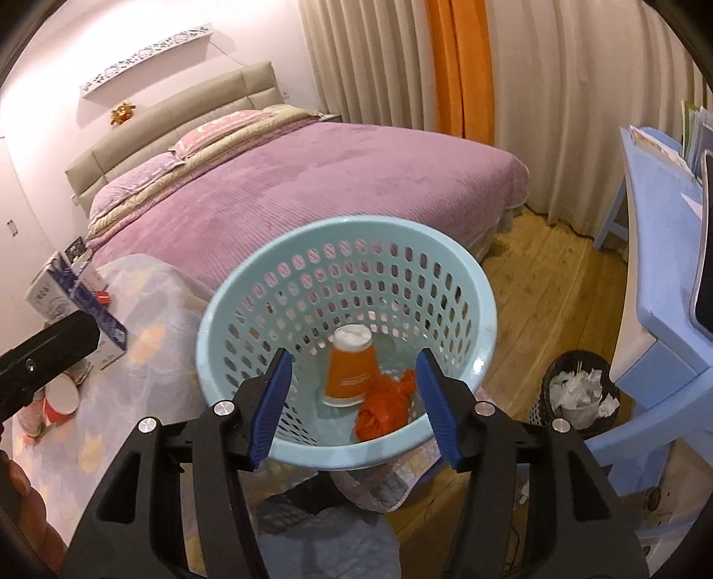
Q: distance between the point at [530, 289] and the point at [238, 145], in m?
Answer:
1.77 m
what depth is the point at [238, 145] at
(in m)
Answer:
1.40 m
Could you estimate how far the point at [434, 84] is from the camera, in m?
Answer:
1.33 m
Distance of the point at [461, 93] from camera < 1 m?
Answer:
No
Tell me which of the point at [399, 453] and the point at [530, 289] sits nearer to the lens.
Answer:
The point at [399, 453]
